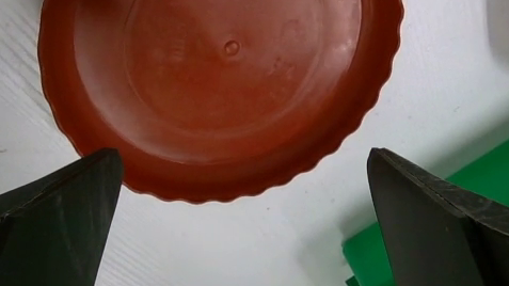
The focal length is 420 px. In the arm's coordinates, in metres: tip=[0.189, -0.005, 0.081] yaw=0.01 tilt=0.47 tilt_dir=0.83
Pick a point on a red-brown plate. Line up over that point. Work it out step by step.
Red-brown plate: pixel (221, 18)
Going straight down, the gripper lands at: (199, 70)
Error right in the picture ~ 0.013 m
Error up in the picture ~ 0.026 m
Picture right, in the arm's axes = (cos(yaw), sin(yaw)) = (cos(0.01), sin(0.01)) = (1.000, 0.010)
Picture up, in the arm's axes = (-sin(yaw), cos(yaw)) = (-0.010, 1.000)
Move = error right * picture right + error up * picture up = 0.013 * (1.000, 0.010) + 0.026 * (-0.010, 1.000) = (0.013, 0.026) m
New position = tip + move = (0.189, -0.005) + (0.013, 0.026) = (0.202, 0.021) m
Distance to move = sqrt(0.013**2 + 0.026**2) = 0.029 m
Already lined up (within 0.02 m)? 0.029 >= 0.02, so no
